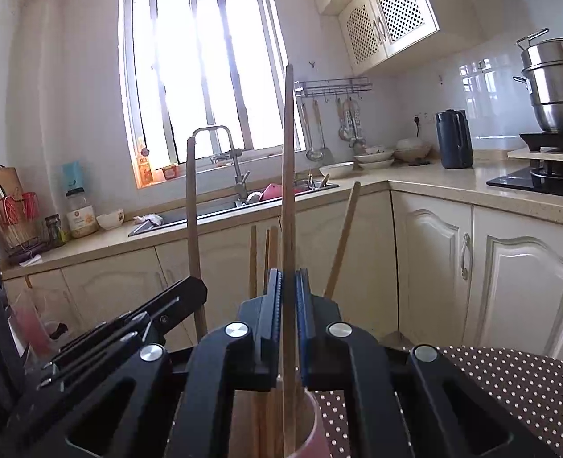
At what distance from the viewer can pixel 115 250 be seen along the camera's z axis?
2.606ft

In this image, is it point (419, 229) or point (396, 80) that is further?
point (396, 80)

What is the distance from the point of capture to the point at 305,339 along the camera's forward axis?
0.244ft

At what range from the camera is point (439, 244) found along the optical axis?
745 millimetres

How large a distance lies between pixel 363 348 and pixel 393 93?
1698mm

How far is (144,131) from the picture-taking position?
131.1cm

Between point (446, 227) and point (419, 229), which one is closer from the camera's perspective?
point (446, 227)

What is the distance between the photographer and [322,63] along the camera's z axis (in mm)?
1316

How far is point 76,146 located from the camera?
44.10 inches

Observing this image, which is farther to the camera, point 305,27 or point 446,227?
point 305,27

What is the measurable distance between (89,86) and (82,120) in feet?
0.64

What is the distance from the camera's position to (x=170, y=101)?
130.7cm

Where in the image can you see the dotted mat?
(510, 392)

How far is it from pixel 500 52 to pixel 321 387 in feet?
4.26

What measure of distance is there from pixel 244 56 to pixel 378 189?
108.2cm

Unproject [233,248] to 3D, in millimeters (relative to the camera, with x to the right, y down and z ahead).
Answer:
(-152, 63, 870)

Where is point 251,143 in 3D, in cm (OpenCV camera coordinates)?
(-16.3, -46.0, 143.5)

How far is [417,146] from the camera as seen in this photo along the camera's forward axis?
1310 millimetres
